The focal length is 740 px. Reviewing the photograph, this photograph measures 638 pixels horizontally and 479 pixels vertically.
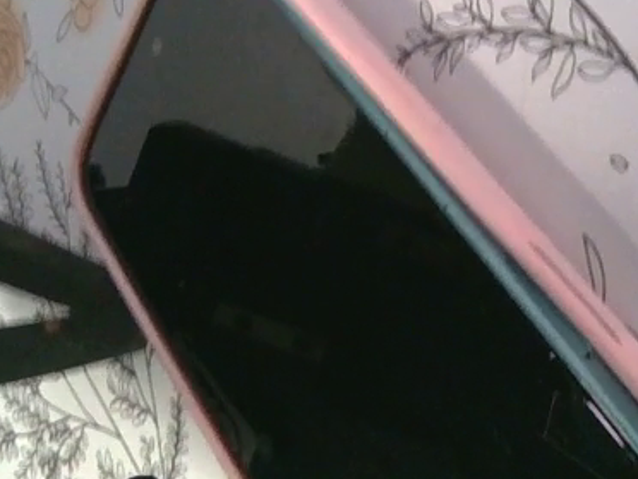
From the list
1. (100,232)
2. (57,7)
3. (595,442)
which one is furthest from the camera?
(57,7)

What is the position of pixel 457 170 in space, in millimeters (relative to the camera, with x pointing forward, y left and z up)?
(108, -21, 10)

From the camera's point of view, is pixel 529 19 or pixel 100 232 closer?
pixel 529 19

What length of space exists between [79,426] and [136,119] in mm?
84

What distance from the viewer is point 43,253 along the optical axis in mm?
163

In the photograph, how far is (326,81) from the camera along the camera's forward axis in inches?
4.71

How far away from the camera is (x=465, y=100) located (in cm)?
11.9

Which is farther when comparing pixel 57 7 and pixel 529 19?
pixel 57 7

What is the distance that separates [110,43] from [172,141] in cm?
4.9

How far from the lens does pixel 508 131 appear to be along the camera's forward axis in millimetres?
114

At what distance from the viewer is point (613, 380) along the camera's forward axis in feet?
0.299

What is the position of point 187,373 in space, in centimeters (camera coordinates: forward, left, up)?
(14.7, 2.4, -2.5)

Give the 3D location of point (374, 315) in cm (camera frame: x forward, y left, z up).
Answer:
(11.5, -0.9, -1.2)

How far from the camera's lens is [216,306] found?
140mm

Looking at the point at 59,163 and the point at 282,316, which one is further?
the point at 59,163

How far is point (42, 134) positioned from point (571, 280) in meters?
0.148

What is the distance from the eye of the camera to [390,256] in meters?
0.113

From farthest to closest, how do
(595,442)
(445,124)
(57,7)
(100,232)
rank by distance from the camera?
1. (57,7)
2. (100,232)
3. (445,124)
4. (595,442)

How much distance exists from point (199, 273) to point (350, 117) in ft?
0.147

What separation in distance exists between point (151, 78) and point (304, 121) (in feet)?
0.133

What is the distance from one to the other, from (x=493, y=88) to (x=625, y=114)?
0.023 meters

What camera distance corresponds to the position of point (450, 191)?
0.105 metres

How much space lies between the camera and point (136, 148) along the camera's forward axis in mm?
154
